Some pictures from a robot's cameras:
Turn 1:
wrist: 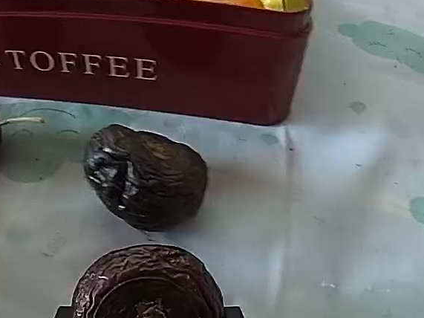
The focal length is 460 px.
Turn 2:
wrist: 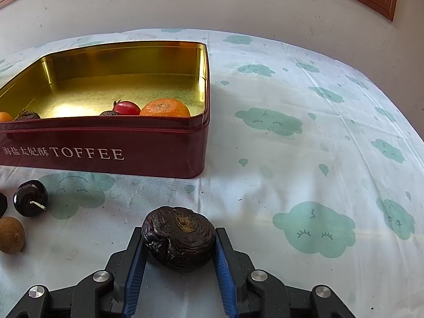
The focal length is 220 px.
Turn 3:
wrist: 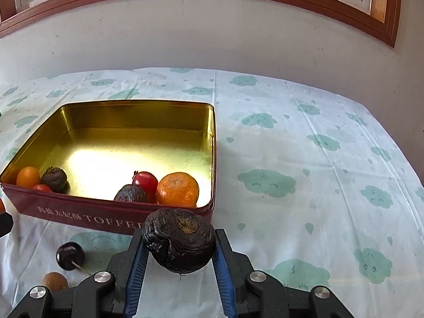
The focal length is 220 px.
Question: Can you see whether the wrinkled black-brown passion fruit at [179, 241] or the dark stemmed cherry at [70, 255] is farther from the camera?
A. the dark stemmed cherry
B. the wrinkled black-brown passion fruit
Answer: A

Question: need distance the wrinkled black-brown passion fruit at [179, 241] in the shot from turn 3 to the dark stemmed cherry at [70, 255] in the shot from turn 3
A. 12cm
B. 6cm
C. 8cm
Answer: A

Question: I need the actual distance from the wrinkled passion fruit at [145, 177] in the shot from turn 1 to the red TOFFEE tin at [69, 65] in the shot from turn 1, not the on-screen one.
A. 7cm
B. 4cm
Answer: A

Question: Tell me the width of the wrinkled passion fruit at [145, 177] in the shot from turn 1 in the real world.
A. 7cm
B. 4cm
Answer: B

